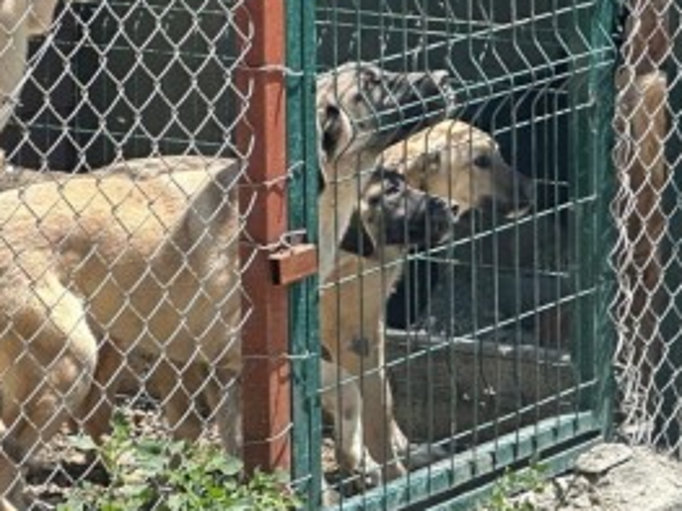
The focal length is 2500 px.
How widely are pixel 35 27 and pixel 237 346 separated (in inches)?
37.6

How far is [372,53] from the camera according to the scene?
7.35 metres

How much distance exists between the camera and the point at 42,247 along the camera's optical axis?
603 cm

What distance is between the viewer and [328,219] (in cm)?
607

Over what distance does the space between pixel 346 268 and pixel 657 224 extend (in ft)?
2.61

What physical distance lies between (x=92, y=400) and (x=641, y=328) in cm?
148

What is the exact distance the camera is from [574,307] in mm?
6127

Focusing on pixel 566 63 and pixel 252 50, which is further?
pixel 566 63

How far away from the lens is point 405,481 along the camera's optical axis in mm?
5765

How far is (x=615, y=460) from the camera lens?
19.9 feet

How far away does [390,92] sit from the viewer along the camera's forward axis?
5851 millimetres

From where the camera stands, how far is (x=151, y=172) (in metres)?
6.18

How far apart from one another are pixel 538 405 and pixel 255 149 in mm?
1417

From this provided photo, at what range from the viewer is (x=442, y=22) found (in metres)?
6.77

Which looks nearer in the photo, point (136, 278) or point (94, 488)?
point (94, 488)

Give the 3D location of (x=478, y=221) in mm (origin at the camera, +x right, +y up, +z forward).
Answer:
(352, 86, 6428)

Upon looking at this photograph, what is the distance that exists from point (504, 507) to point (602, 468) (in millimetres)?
606

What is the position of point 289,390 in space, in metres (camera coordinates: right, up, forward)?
(-0.11, -0.28, 5.24)

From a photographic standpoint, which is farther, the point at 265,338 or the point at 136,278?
the point at 136,278

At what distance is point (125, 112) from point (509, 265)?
1.74 meters

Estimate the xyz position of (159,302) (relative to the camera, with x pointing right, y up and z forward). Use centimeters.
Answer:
(-43, -11, 605)
